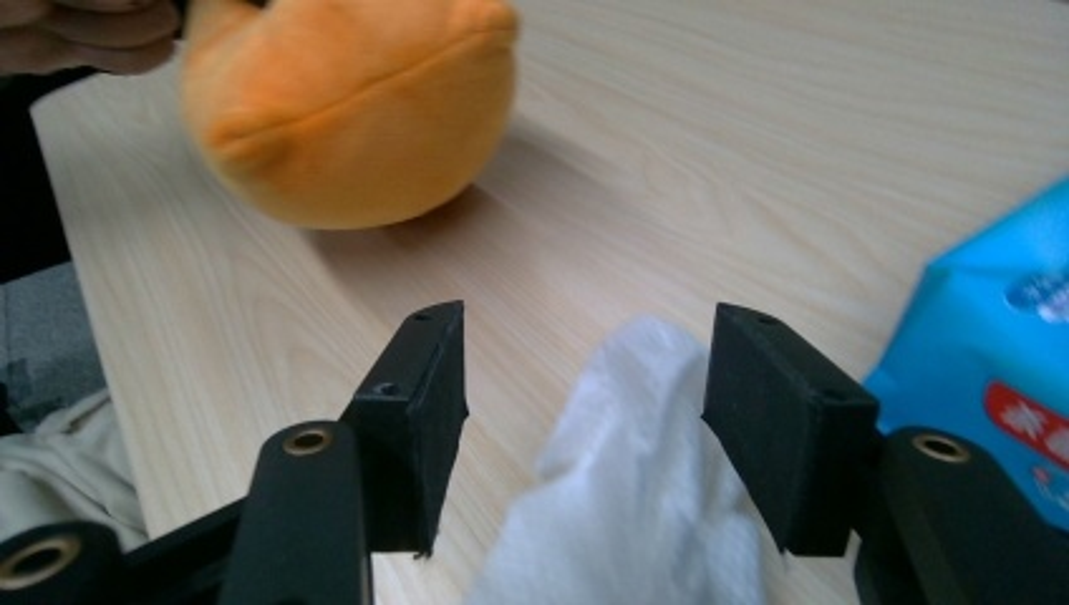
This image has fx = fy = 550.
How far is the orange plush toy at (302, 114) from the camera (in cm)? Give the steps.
Actual size ≈ 11.4 cm
Opposite edges: (185, 114), (508, 114)
Size in pixels = 508 - 185 = 323 px
Distance = focal length * actual size / size in pixels = 550 * 11.4 / 323 = 19.4 cm
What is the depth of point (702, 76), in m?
0.307
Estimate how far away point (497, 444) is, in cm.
17.9
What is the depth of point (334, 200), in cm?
19.7
